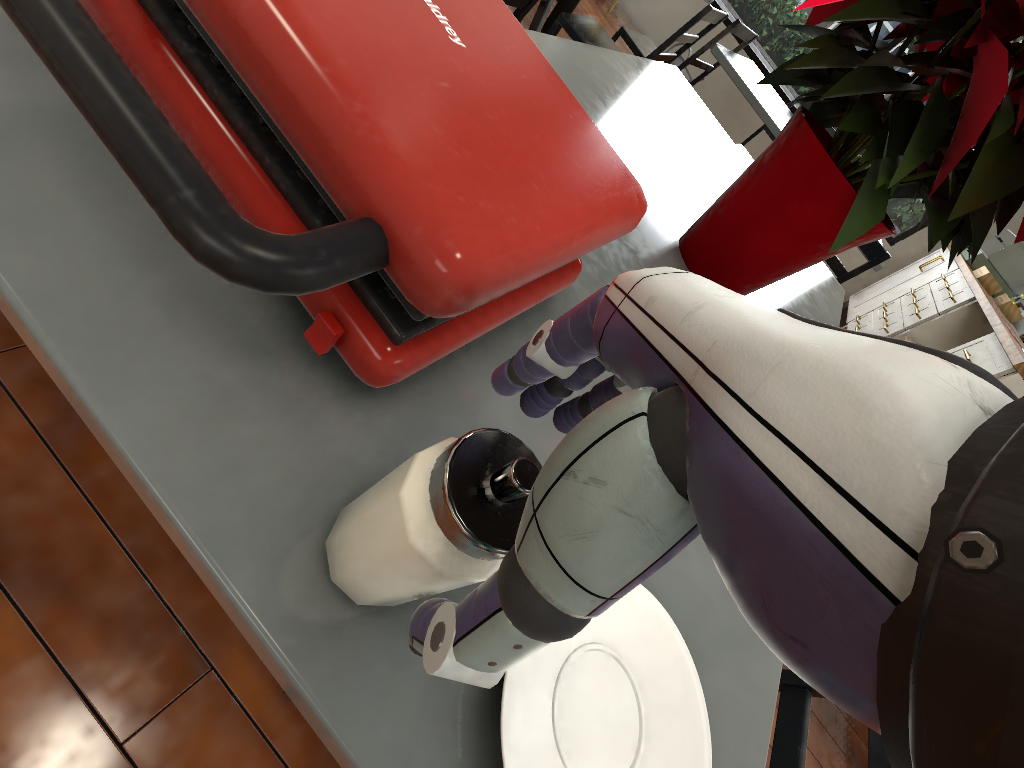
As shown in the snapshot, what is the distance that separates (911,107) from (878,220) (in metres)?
0.099

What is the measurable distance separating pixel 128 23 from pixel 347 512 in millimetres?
263

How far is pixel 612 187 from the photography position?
29.8 cm

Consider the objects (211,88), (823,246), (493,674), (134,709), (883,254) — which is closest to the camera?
(493,674)

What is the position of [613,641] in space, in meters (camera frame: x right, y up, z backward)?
(0.061, -0.154, -0.284)

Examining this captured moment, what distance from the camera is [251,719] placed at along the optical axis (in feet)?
2.481

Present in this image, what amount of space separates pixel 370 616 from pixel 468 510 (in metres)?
0.111

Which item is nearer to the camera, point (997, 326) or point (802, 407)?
point (802, 407)

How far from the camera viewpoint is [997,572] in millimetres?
39

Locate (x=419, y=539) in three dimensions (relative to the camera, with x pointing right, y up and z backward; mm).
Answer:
(-30, -51, -156)

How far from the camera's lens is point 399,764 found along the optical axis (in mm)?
200

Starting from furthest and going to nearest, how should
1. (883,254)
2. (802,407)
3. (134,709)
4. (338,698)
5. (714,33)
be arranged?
(714,33)
(883,254)
(134,709)
(338,698)
(802,407)

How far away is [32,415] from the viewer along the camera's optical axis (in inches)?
29.78

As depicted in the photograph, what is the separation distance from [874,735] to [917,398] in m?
0.723

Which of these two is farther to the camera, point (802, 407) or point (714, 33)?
point (714, 33)

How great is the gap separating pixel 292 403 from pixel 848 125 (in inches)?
20.45

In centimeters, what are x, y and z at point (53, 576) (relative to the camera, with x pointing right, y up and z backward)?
(-66.7, -28.0, -69.2)

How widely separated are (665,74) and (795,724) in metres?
1.222

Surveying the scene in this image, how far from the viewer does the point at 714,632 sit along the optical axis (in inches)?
13.83

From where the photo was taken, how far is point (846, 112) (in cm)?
53.7

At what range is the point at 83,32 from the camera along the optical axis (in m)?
0.157

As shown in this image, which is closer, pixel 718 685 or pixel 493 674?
pixel 493 674

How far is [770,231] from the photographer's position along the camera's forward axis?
0.551 meters
